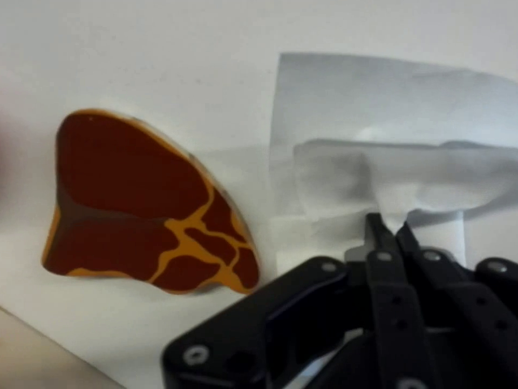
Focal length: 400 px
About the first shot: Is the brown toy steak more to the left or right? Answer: left
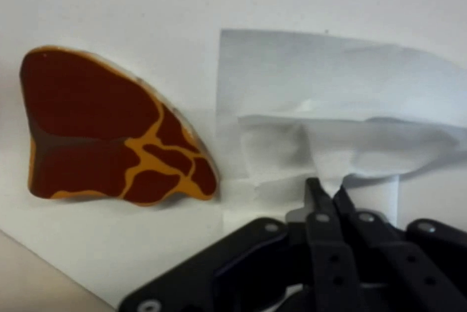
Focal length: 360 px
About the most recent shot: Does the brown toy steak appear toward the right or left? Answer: left
